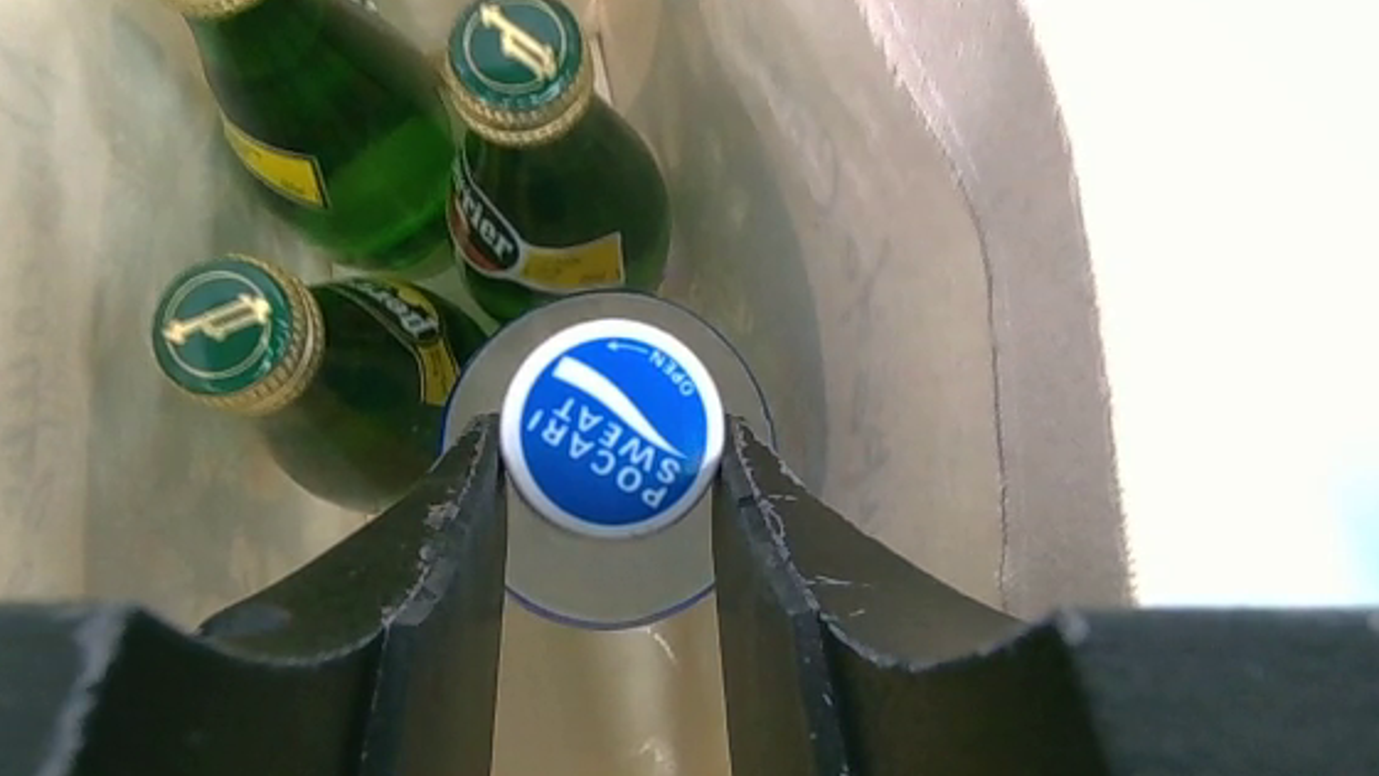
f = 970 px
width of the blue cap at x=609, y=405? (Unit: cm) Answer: 3.0
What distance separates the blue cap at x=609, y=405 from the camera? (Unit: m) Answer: 0.132
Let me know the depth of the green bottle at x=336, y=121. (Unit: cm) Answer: 24.3
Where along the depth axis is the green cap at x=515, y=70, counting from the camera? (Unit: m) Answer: 0.177
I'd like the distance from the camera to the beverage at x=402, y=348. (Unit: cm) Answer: 22.7
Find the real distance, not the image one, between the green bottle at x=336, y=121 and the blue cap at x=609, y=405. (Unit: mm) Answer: 146
